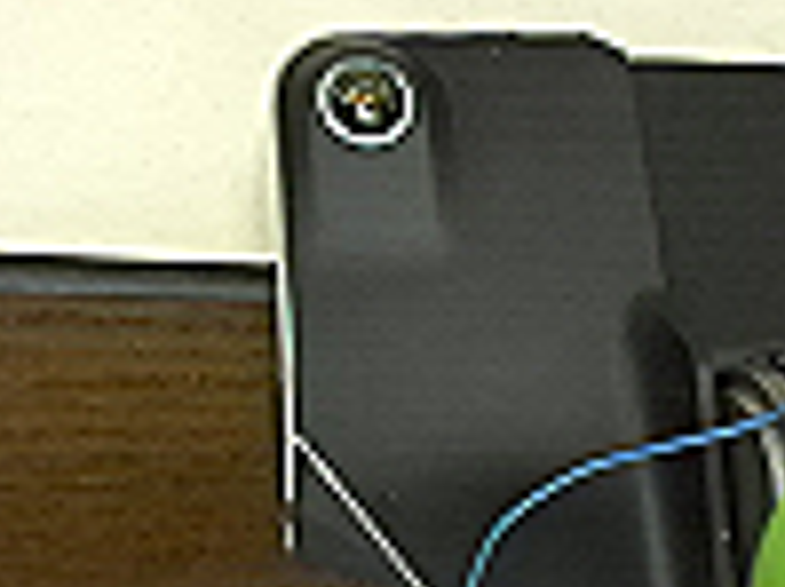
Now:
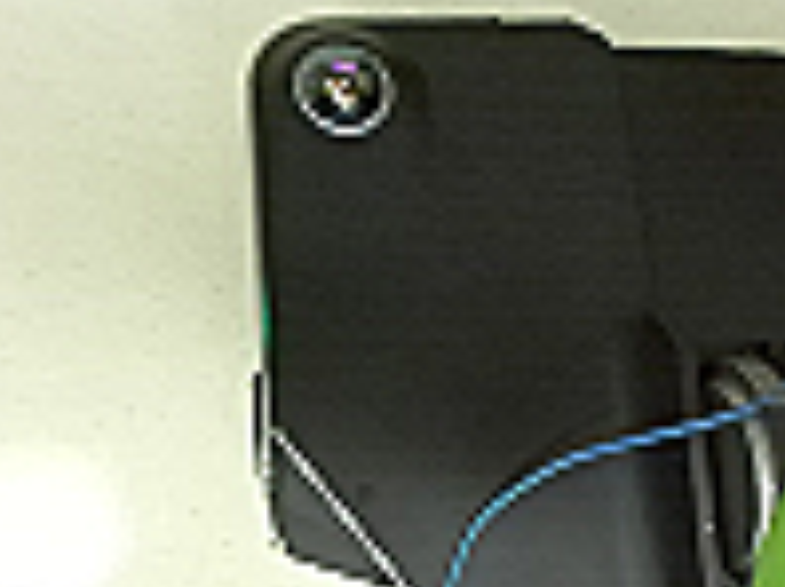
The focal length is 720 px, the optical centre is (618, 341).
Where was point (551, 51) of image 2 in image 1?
[568, 65]
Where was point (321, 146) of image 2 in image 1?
[344, 155]
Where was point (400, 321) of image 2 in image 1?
[421, 329]
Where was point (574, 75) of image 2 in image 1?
[591, 86]
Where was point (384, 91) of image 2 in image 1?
[407, 102]
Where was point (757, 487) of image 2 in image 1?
[773, 494]
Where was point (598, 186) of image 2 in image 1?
[615, 196]
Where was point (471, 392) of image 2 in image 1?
[491, 399]
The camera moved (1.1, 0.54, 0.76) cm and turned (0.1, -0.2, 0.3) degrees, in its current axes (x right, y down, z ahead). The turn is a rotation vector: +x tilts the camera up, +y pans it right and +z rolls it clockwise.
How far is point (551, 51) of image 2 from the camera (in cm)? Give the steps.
Same point in image 1: (568, 65)
Lens distortion: small
Without the rotation = (568, 65) rotated by (-0.1, 0.2, -0.3) degrees = (569, 67)
Parallax in x = 569 - 551 = 18 px
Pixels from centre = 569 - 618 = -49 px
Depth = (focal length * move right - pixels from centre * move ahead) / parallax = (720 * 1.1 - (-49) * 0.76) / 18 = (792 - (-37.24)) / 18 = 829.24 / 18 = 46.1 cm
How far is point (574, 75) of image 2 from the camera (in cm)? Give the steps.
Same point in image 1: (591, 86)
Lens distortion: small
Without the rotation = (591, 86) rotated by (-0.1, 0.2, -0.3) degrees = (592, 88)
Parallax in x = 592 - 574 = 18 px
Pixels from centre = 592 - 618 = -26 px
Depth = (focal length * move right - pixels from centre * move ahead) / parallax = (720 * 1.1 - (-26) * 0.76) / 18 = (792 - (-19.76)) / 18 = 811.76 / 18 = 45.1 cm
